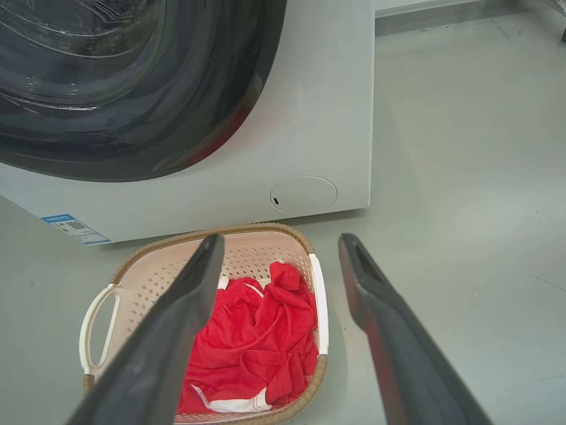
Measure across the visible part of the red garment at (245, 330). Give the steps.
True size ≈ 16.9 cm
Edges: (243, 278), (248, 398)
Apparent size = √((248 - 243)² + (398 - 278)²) = 120 px
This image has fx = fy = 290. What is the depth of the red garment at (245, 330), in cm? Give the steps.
Distance from the camera = focal length × true size / apparent size = 290 × 16.9 / 120 = 40.8 cm
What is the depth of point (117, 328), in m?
0.399
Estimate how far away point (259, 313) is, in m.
0.408
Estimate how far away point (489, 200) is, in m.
0.502
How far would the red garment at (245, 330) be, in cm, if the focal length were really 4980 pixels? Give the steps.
Distance from the camera = focal length × true size / apparent size = 4980 × 16.9 / 120 = 701.4 cm
